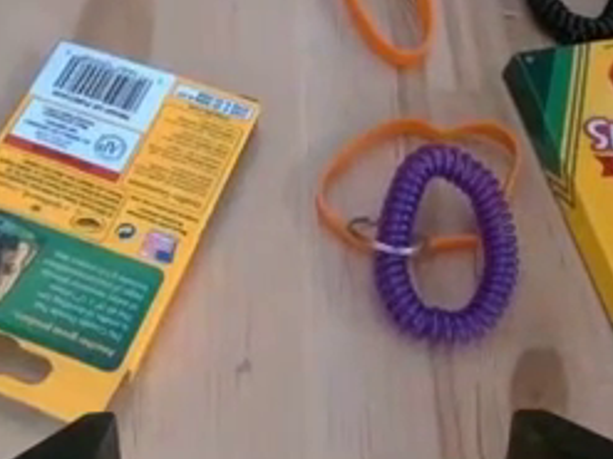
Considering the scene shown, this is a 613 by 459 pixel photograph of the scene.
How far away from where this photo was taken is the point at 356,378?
0.224 meters

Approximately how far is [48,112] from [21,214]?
0.122 feet

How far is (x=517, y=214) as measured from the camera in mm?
256

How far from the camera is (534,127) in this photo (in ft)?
0.880

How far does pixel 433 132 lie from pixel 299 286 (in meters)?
0.071

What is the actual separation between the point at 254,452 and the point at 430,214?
0.299 ft

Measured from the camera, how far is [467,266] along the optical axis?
24.3 cm

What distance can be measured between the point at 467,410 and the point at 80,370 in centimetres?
10.6

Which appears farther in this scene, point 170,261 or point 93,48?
point 93,48

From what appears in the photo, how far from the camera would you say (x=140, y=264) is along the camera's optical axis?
225 millimetres

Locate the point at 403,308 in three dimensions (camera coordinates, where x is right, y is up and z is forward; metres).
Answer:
(0.027, -0.023, 0.227)

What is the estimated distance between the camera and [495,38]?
11.53 inches

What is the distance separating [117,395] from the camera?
215 mm

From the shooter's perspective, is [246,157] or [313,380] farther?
[246,157]

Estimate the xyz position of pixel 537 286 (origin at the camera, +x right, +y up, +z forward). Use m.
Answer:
(0.068, -0.017, 0.243)

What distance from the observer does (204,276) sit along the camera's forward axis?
0.236 m

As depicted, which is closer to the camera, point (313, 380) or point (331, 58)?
point (313, 380)
